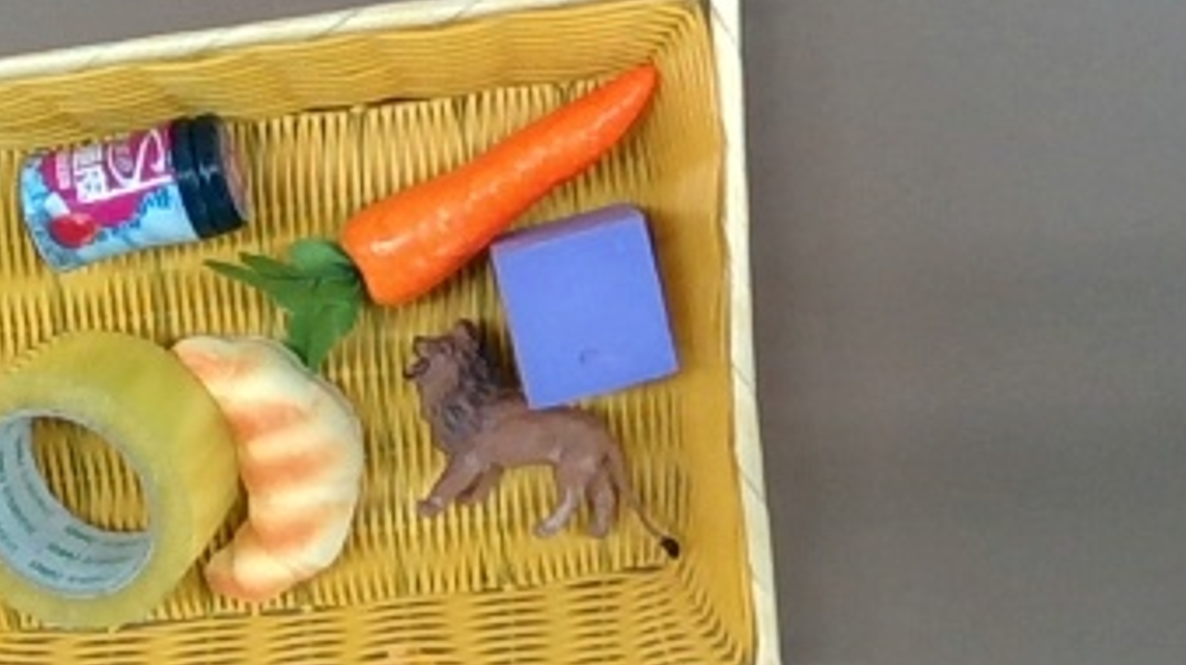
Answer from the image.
width of the purple block seen at (582, 299)?
Answer: 59 mm
What is the true 3D distance from the toy carrot seen at (411, 239) to the purple block seen at (582, 299)?
Answer: 71 mm
Can you tell how far the striped croissant toy seen at (295, 428) is from the camera?
Answer: 545 mm
What distance separates the purple block seen at (582, 299) from the camera?
Answer: 512 mm
